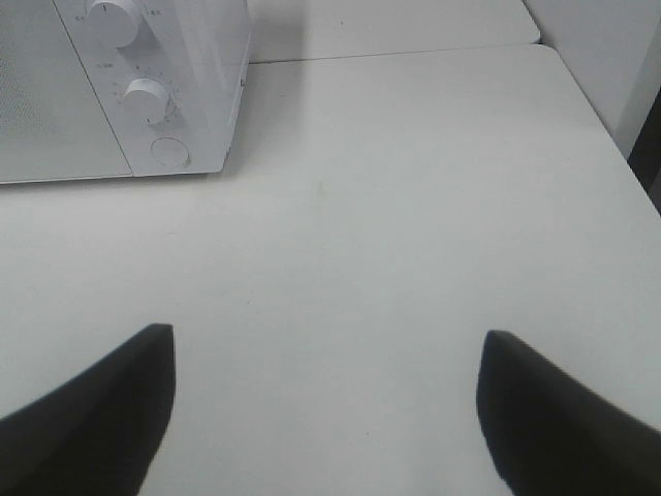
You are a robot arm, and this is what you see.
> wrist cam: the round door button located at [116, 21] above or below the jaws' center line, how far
up 7.9 centimetres
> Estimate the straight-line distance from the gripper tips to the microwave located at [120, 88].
41.3 centimetres
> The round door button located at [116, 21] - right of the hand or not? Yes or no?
no
